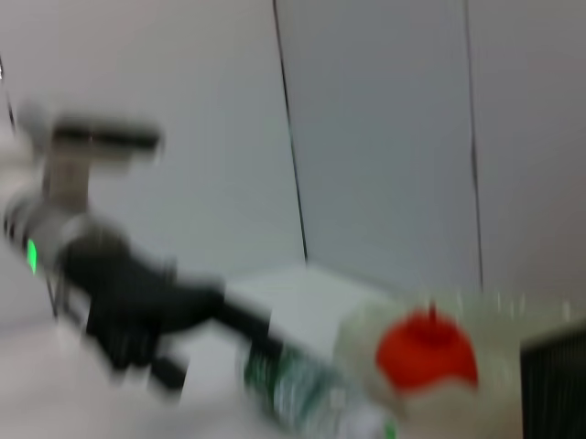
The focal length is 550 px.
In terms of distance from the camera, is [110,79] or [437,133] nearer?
[437,133]

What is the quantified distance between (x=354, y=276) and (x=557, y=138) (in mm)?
394

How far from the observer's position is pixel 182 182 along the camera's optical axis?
83.4 cm

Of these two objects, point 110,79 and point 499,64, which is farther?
point 110,79

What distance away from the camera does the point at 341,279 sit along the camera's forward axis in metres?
0.847

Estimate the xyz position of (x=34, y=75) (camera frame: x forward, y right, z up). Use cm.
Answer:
(73.8, -34.9, 19.2)

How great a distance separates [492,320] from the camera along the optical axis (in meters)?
0.529

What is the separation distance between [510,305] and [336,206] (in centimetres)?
33.6

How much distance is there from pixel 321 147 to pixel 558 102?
39.6 centimetres

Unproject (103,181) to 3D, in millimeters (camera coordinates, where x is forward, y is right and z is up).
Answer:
(791, -277, 56)

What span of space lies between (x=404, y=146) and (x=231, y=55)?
0.337m

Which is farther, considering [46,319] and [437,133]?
[46,319]

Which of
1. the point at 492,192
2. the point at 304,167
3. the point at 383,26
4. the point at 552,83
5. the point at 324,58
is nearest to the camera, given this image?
the point at 552,83

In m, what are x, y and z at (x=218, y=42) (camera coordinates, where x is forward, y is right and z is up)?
(0.829, -0.120, 0.266)

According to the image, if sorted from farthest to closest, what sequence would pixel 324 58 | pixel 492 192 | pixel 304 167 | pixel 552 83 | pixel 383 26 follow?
pixel 304 167
pixel 324 58
pixel 383 26
pixel 492 192
pixel 552 83

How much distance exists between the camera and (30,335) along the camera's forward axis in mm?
779

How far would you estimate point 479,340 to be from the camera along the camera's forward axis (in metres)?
0.528

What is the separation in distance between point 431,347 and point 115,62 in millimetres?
588

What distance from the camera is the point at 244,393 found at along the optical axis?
0.558 meters

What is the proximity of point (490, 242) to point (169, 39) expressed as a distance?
20.81 inches

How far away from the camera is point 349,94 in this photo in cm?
72.5

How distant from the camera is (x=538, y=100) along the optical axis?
0.478 m

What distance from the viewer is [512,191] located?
524 millimetres
